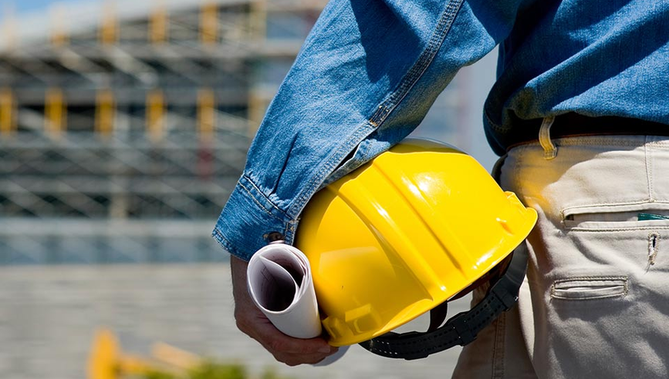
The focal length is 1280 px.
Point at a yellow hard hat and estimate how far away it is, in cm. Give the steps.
Location: (406, 238)
Edge pixels: (315, 286), (498, 187)
Span in the image = sqrt((498 - 315)**2 + (286 - 187)**2) = 208 px
Real span ~ 23.7 cm
Distance = focal length * real span / span in the image = 1280 * 23.7 / 208 = 145.8 cm
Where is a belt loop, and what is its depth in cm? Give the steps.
Location: (546, 139)
Edge pixels: (545, 117), (549, 159)
Span in the image = sqrt((549 - 545)**2 + (159 - 117)**2) = 42 px
Real span ~ 5.0 cm
Distance = focal length * real span / span in the image = 1280 * 5.0 / 42 = 152.4 cm
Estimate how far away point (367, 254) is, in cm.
144.6
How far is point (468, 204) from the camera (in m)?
1.454
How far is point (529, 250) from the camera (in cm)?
152.6
